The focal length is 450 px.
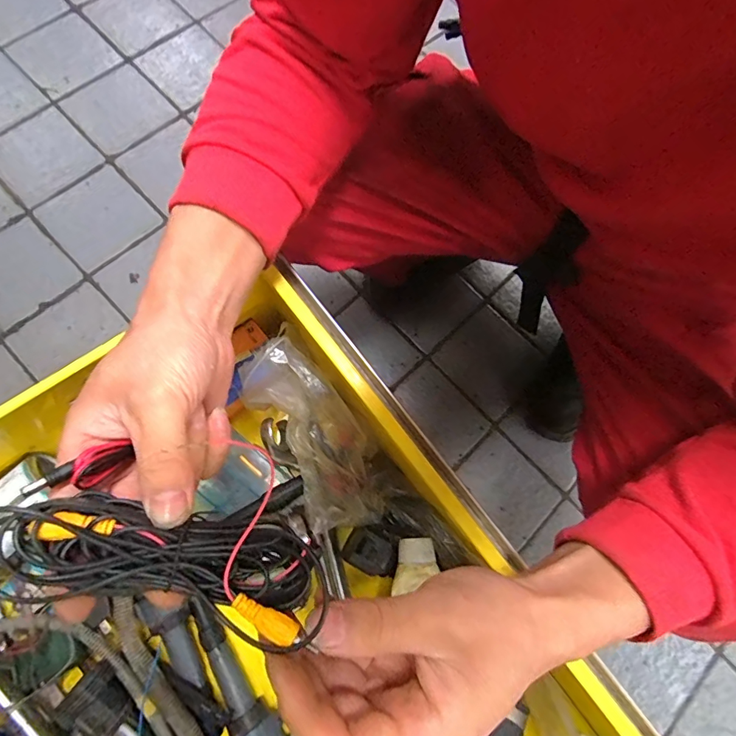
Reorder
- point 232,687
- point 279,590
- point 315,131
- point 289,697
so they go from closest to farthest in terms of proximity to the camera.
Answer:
point 289,697, point 279,590, point 315,131, point 232,687

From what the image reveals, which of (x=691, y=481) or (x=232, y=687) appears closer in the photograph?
(x=691, y=481)

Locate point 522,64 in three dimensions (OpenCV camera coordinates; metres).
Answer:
(0.096, -0.189, 0.280)

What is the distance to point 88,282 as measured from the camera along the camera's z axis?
735mm

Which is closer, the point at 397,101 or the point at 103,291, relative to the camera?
the point at 397,101

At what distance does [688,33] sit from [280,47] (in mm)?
250

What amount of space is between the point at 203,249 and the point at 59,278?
0.595 m

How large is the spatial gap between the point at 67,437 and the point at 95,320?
568 mm

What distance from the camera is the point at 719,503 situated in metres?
0.275

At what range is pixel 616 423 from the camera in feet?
1.455

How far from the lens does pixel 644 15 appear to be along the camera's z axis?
0.207m

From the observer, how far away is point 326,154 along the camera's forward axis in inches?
13.93

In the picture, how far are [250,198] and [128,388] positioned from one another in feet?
0.528

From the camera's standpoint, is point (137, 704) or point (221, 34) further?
point (221, 34)

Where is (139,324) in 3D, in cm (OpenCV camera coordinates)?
(-13.1, -2.5, 25.8)

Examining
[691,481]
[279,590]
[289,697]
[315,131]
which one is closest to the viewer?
[289,697]

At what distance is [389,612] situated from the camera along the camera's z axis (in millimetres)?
210

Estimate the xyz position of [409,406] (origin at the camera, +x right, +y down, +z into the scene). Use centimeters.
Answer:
(6.7, 6.2, 72.7)

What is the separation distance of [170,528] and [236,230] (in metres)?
0.193

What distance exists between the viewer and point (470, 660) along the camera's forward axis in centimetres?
20.2

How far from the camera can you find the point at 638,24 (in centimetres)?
21.1

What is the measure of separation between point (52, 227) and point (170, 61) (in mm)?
389

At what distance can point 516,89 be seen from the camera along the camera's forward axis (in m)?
0.306
